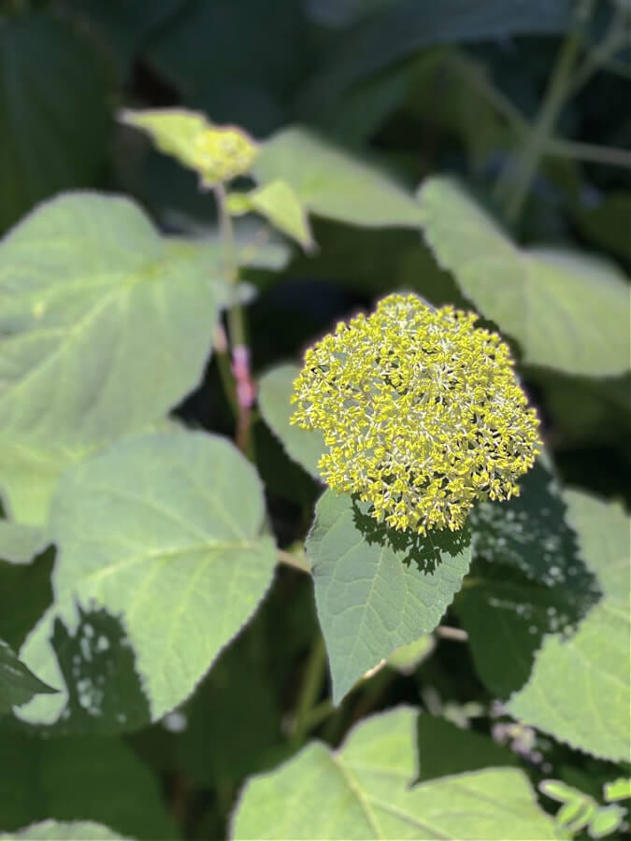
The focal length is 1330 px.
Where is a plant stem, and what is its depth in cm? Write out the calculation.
Pixel: (236, 327)
Endpoints: (221, 183), (247, 452)
Size in the image = √((247 - 221)² + (452 - 183)²) = 270 px
Actual size ≈ 11.0 cm
Depth = focal length · actual size / size in the image = 1330 · 11.0 / 270 = 54.2 cm
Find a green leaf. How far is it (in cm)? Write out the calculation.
Pixel: (149, 577)
Endpoints: (81, 726), (210, 437)
Size in the image = √((210 - 81)² + (726 - 437)²) = 316 px
Actual size ≈ 11.0 cm
Depth = focal length · actual size / size in the image = 1330 · 11.0 / 316 = 46.3 cm
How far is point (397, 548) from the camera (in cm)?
37.1
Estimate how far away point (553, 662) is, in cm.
44.9
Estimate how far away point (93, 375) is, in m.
0.527
